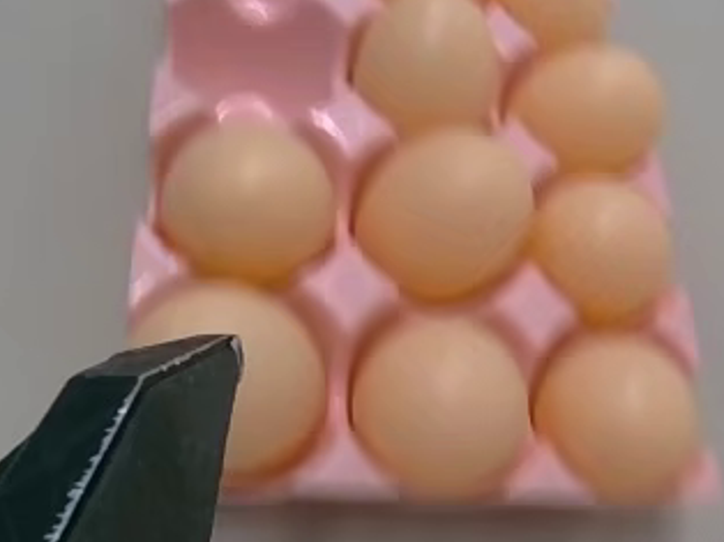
[request] How much jaw opening does the egg at (439, 400) require?
A: 1.8 centimetres
B: 3.8 centimetres
C: 0.9 centimetres
D: 7.9 centimetres
[reply] B
[request] How far from the camera would you say the egg at (439, 400) is?
A: 37.3 centimetres
B: 19.0 centimetres
C: 4.9 centimetres
D: 9.7 centimetres
[reply] B
